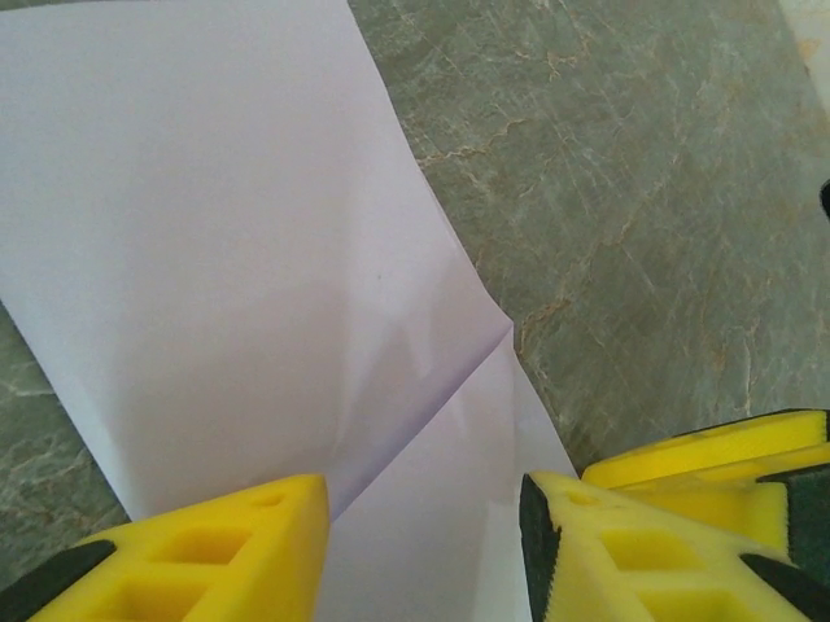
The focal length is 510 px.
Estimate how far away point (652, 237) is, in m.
0.20
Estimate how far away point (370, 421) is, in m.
0.11
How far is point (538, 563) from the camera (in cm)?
8.1
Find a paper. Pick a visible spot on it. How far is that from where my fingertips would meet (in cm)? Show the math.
Where the fingertips would meet: at (415, 501), depth ~ 9.4 cm
Paper: at (247, 298), depth ~ 10.3 cm
Ahead = object depth - fingertip depth = 10.3 - 9.4 = 0.9 cm
Right of the fingertips ~ -3.4 cm
Down from the fingertips ~ -3.7 cm
Straight-line distance = sqrt(ahead**2 + right**2 + down**2) = sqrt(0.9**2 + (-3.4)**2 + (-3.7)**2) = 5.1 cm
